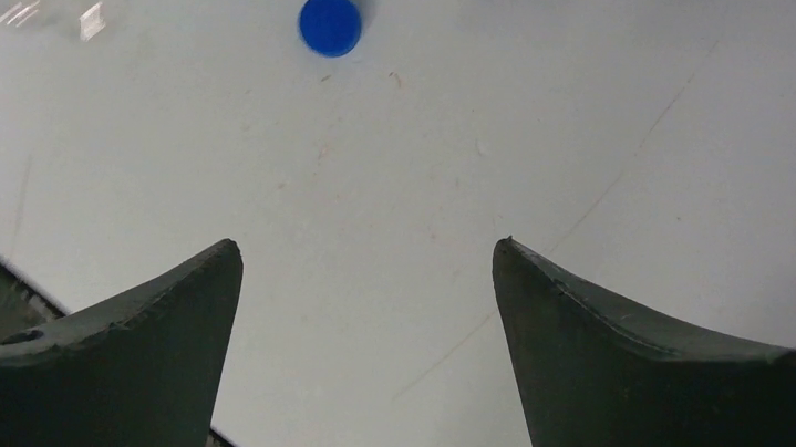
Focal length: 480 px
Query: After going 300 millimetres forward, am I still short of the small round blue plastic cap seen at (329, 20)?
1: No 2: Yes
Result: 1
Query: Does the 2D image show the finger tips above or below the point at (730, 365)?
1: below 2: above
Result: 2
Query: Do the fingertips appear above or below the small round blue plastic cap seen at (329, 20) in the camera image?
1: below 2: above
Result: 1
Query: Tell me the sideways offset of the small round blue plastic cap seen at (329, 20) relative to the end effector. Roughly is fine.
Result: 17 millimetres left
